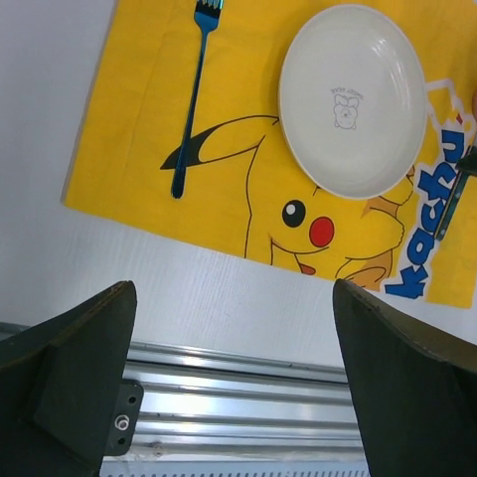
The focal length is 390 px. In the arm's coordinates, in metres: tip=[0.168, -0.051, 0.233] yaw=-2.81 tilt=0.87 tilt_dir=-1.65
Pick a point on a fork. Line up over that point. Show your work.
Fork: at (209, 19)
Where the gripper would land: (130, 241)
Gap right in the image: about 0.074 m
Gap up in the image: about 0.203 m
Image right, in the arm's axes = (cos(yaw), sin(yaw)) = (cos(-2.81), sin(-2.81)) = (-0.946, -0.326)
Image up, in the arm's axes = (-sin(yaw), cos(yaw)) = (0.326, -0.946)
Move = gap right * image right + gap up * image up = 0.074 * (-0.946, -0.326) + 0.203 * (0.326, -0.946) = (-0.004, -0.216) m
Goal = tip + move = (0.168, -0.051) + (-0.004, -0.216) = (0.164, -0.267) m
Length of the move = sqrt((-0.004)^2 + (-0.216)^2) = 0.216 m
Lined up already (within 0.02 m)? 0.216 >= 0.02, so no
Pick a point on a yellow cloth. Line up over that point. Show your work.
Yellow cloth: at (243, 174)
Where the gripper would land: (130, 241)
Gap right in the image: about 0.113 m
Gap up in the image: about 0.063 m
Image right, in the arm's axes = (cos(yaw), sin(yaw)) = (cos(-2.81), sin(-2.81)) = (-0.946, -0.326)
Image up, in the arm's axes = (-sin(yaw), cos(yaw)) = (0.326, -0.946)
Move = gap right * image right + gap up * image up = 0.113 * (-0.946, -0.326) + 0.063 * (0.326, -0.946) = (-0.086, -0.096) m
Goal = tip + move = (0.168, -0.051) + (-0.086, -0.096) = (0.082, -0.147) m
Length of the move = sqrt((-0.086)^2 + (-0.096)^2) = 0.129 m
Lined up already (within 0.02 m)? 0.129 >= 0.02, so no
